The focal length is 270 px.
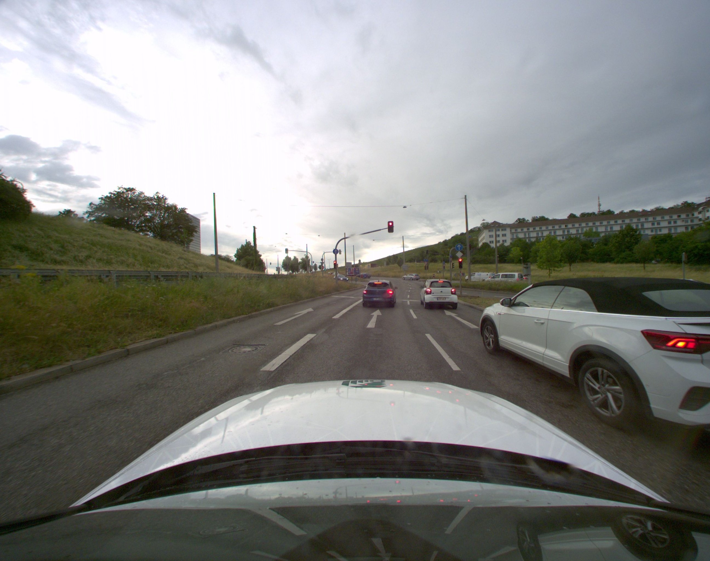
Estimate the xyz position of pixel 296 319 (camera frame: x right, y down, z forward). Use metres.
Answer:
(-2.42, 1.53, 10.16)

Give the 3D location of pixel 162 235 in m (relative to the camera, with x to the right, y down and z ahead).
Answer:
(-36.05, -7.72, 48.38)

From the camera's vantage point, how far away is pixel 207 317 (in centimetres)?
876

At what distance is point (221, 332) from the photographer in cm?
770

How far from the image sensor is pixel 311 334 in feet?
24.2

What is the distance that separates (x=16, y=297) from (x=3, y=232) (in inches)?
998

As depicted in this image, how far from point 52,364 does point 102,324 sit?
1.91 meters

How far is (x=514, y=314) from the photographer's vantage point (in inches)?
176

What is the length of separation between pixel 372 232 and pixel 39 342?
75.5 ft

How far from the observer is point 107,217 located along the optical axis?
4077 cm

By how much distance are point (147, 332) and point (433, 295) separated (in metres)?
11.3

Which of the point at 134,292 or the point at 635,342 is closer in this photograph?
the point at 635,342

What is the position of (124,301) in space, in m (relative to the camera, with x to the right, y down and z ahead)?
(-6.27, 0.59, 7.09)

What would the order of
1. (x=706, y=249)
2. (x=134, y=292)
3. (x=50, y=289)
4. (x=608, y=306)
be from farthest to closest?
(x=706, y=249), (x=134, y=292), (x=50, y=289), (x=608, y=306)

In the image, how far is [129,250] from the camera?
2755 centimetres

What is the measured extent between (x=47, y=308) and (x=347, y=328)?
6.78m

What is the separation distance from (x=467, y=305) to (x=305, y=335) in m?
10.8

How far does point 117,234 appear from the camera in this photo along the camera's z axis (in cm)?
3540

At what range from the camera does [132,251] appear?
1091 inches

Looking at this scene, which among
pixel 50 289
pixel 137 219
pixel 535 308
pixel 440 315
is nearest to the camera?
pixel 535 308

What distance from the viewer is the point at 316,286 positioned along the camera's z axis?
22207 mm

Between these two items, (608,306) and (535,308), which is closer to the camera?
(608,306)

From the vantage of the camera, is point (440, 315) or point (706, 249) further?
point (706, 249)
